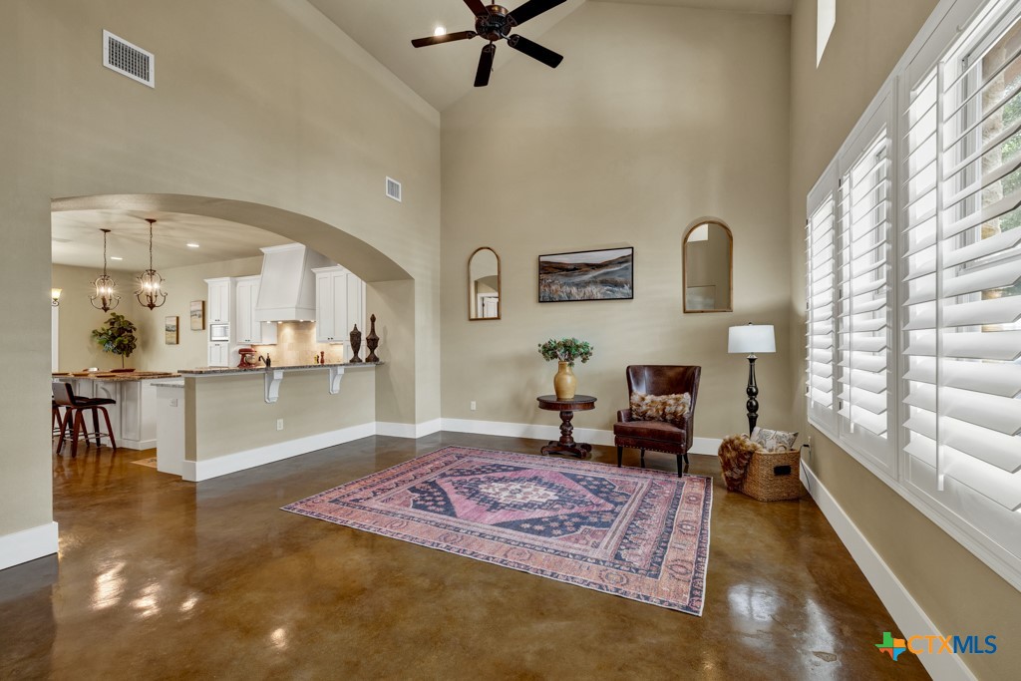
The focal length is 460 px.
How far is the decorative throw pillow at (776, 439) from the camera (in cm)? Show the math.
Edge pixels: (750, 437), (795, 443)
Actual size: about 38.3 cm
Apparent size = sqrt((795 - 750)^2 + (443 - 437)^2) = 45 px
Depth = focal length * actual size / apparent size = 460 * 38.3 / 45 = 391.5 cm
